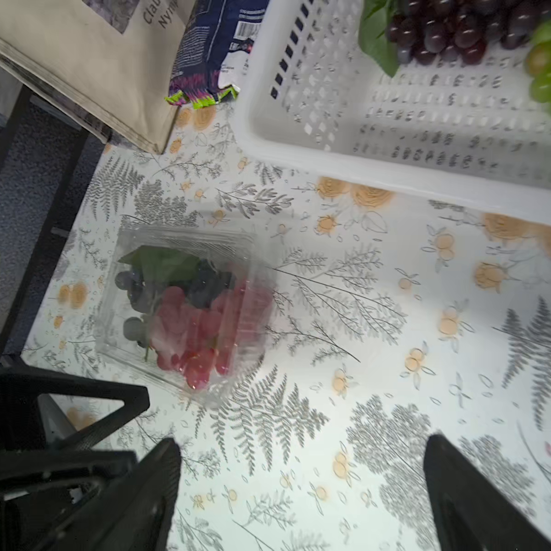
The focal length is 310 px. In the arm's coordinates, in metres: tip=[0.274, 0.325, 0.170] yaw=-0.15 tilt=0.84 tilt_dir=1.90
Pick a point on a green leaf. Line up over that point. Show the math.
Green leaf: at (372, 42)
Spot straight below the gripper: (397, 403)
Gap right in the picture ≈ 0.007 m (as if seen from straight overhead; perspective puts the point's pixel left of the landing spot)
Gap up in the picture ≈ 0.276 m
Picture right, in the arm's axes = (cos(yaw), sin(yaw)) = (cos(-0.15), sin(-0.15)) = (0.989, -0.149)
Picture up, in the arm's axes = (-sin(yaw), cos(yaw)) = (0.149, 0.989)
Move = gap right · picture right + gap up · picture up = 0.007 · (0.989, -0.149) + 0.276 · (0.149, 0.989) = (0.048, 0.272) m
Goal = tip + move = (0.274, 0.325) + (0.048, 0.272) = (0.322, 0.597) m
Length of the move = √(0.048² + 0.272²) = 0.276 m
Lined up before moving (within 0.02 m)? 0.276 ≥ 0.02, so no
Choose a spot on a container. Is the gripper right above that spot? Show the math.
Container: at (442, 132)
Spot straight below the gripper: (397, 403)
Gap right in the picture ≈ 0.052 m
Gap up in the picture ≈ 0.196 m
Picture right, in the arm's axes = (cos(yaw), sin(yaw)) = (cos(-0.15), sin(-0.15)) = (0.989, -0.149)
Picture up, in the arm's axes = (-sin(yaw), cos(yaw)) = (0.149, 0.989)
Move = gap right · picture right + gap up · picture up = 0.052 · (0.989, -0.149) + 0.196 · (0.149, 0.989) = (0.081, 0.186) m
Goal = tip + move = (0.274, 0.325) + (0.081, 0.186) = (0.355, 0.511) m
Length of the move = √(0.081² + 0.186²) = 0.203 m
Lined up (within 0.02 m)? 0.203 ≥ 0.02, so no
